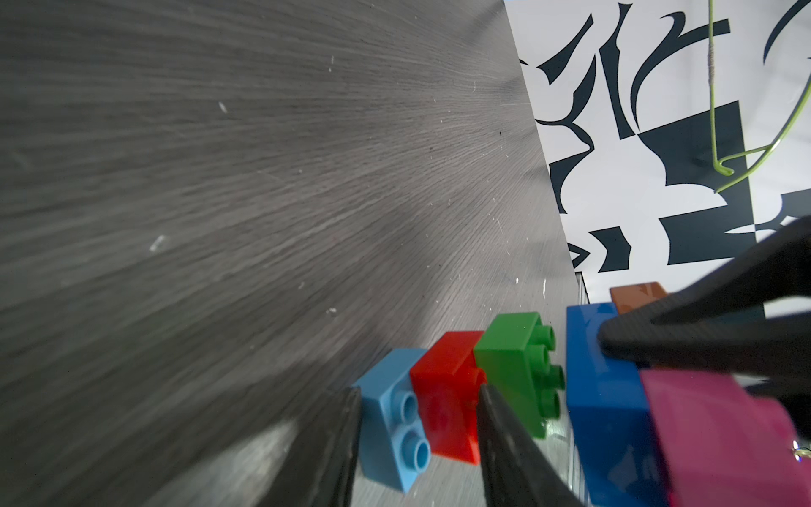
Query: Would the orange brick at [636, 295] remain out ahead of the end effector after it moves 5.1 centimeters forward? Reply YES or NO.
Result: NO
Query: How far do the arm's fingertips sit from the pink brick at [719, 430]?
Result: 7.4 centimeters
Query: From the gripper's perspective, how far above or below its aim is the orange brick at [636, 295]?
Result: 2.2 centimeters up
Query: how far sideways is the orange brick at [636, 295] from the tool tip
Result: 8.8 centimeters to the right
